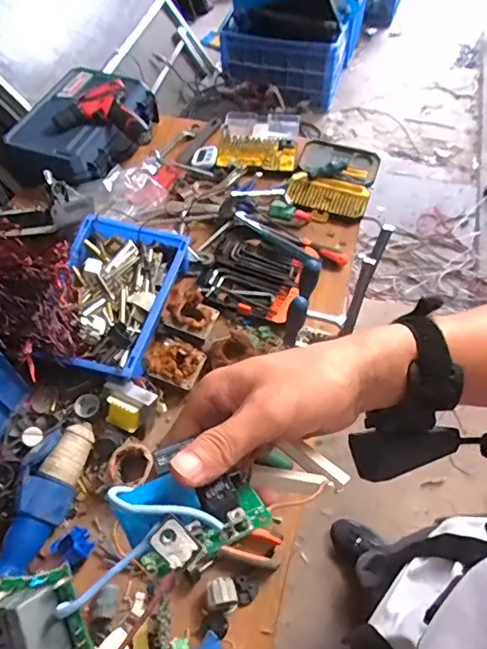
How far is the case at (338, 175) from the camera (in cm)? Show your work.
Opposite edges: (290, 178), (369, 198)
Real span ~ 19.5 cm
Apparent span = sqrt((369 - 290)**2 + (198 - 178)**2) = 81 px
Focal length ~ 490 px
Depth = focal length * real span / apparent span = 490 * 19.5 / 81 = 118.0 cm
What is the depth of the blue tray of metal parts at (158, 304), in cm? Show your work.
Opposite edges: (133, 223), (97, 373)
Real span ~ 28.7 cm
Apparent span = sqrt((133 - 97)**2 + (373 - 223)**2) = 154 px
Depth = focal length * real span / apparent span = 490 * 28.7 / 154 = 91.3 cm
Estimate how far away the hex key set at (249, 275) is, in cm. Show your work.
Opposite edges: (211, 245), (298, 295)
Real span ~ 20.3 cm
Apparent span = sqrt((298 - 211)**2 + (295 - 245)**2) = 100 px
Depth = focal length * real span / apparent span = 490 * 20.3 / 100 = 99.5 cm
